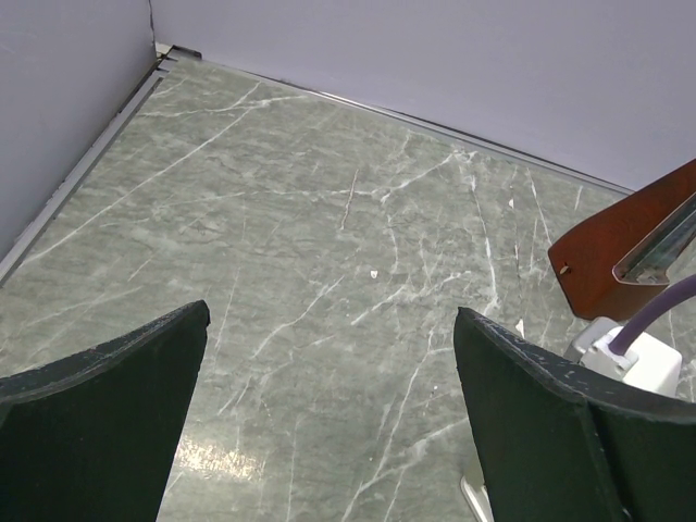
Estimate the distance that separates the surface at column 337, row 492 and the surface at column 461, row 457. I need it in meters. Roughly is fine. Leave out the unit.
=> 0.12
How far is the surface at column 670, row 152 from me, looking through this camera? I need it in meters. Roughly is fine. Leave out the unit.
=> 0.65
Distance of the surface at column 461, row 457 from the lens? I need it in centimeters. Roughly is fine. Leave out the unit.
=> 38
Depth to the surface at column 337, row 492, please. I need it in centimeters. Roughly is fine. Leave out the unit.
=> 34
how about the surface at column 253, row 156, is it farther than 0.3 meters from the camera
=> yes
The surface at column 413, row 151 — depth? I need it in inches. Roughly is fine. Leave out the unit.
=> 24
